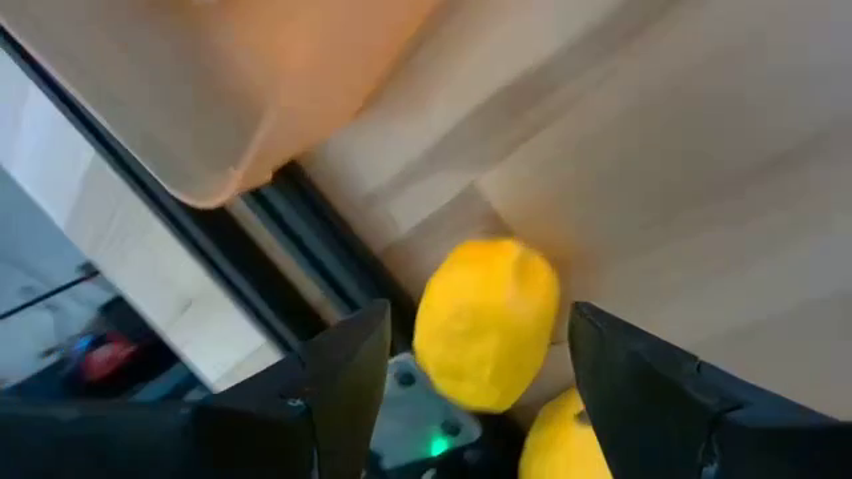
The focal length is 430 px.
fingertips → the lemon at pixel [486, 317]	3.0 centimetres
